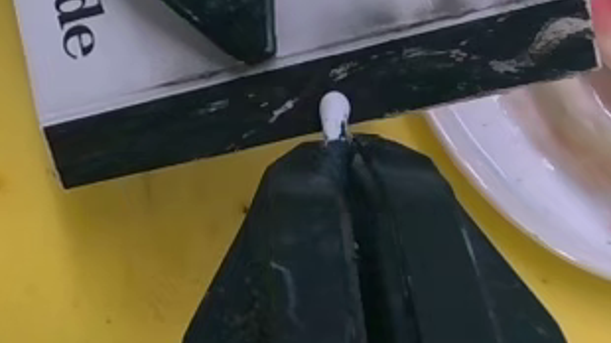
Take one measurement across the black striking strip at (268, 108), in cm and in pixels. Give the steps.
Physical size ≈ 8.1 cm
Edge pixels: (54, 161), (590, 30)
Apparent size = √((590 − 54)² + (161 − 30)²) = 552 px
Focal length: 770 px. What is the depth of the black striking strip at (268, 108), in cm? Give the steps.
Depth = focal length × physical size / apparent size = 770 × 8.1 / 552 = 11.3 cm
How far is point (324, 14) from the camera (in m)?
0.109
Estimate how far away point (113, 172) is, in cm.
12.0
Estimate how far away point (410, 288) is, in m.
0.067
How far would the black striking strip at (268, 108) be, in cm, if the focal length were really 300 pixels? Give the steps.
Depth = focal length × physical size / apparent size = 300 × 8.1 / 552 = 4.4 cm
